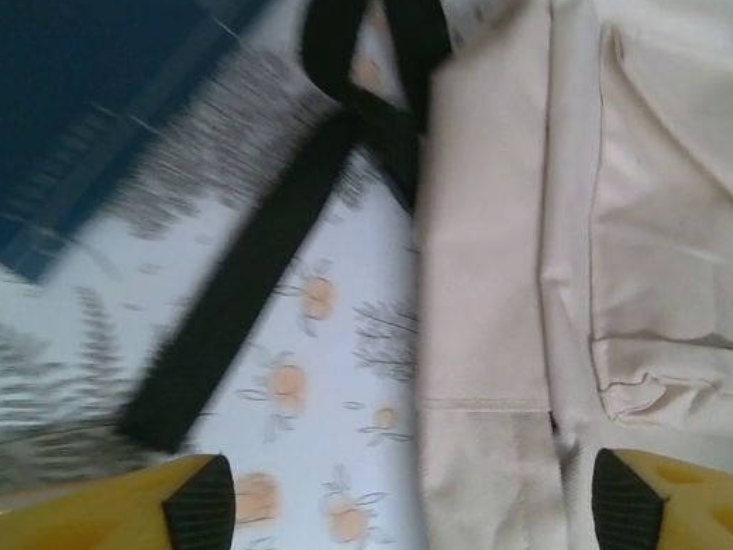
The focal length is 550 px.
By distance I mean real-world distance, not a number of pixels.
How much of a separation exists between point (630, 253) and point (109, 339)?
0.681ft

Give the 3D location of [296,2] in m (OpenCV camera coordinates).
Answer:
(-0.029, -0.113, 0.229)

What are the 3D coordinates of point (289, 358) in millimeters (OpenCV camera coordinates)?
(-29, 32, 213)

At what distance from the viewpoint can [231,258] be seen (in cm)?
20.9

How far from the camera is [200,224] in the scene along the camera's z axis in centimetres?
21.0

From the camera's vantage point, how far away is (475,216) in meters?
0.209

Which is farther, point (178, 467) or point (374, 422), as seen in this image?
point (374, 422)

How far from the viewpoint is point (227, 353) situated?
20.5cm

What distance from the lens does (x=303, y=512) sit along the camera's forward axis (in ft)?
0.680

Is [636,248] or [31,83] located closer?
[31,83]

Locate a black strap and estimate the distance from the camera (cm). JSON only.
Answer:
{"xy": [271, 261], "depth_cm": 21.2}

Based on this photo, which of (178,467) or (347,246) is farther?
(347,246)

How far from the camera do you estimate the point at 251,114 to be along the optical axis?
220 millimetres

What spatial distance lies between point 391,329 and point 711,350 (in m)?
0.132

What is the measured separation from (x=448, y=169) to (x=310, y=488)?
0.131 metres

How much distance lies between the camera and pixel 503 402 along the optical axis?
20.2 centimetres

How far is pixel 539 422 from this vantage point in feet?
0.665

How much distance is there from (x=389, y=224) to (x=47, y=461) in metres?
0.148
